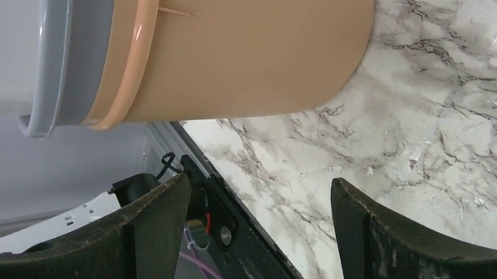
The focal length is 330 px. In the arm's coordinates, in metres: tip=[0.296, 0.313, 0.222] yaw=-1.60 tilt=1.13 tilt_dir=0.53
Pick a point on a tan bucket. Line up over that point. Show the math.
Tan bucket: at (238, 27)
Going straight down, the gripper lands at: (443, 160)
Gap right in the picture ≈ -0.062 m
Gap up in the picture ≈ 0.096 m
Picture right, in the arm's axes = (cos(yaw), sin(yaw)) = (cos(-1.60), sin(-1.60)) = (-0.029, -1.000)
Picture up, in the arm's axes = (-sin(yaw), cos(yaw)) = (1.000, -0.029)
Move = gap right · picture right + gap up · picture up = -0.062 · (-0.029, -1.000) + 0.096 · (1.000, -0.029) = (0.098, 0.059) m
New position = tip + move = (0.296, 0.313) + (0.098, 0.059) = (0.394, 0.372) m
Distance to move = √(0.098² + 0.059²) = 0.114 m
Lined up to begin with (within 0.02 m)? 0.114 ≥ 0.02, so no
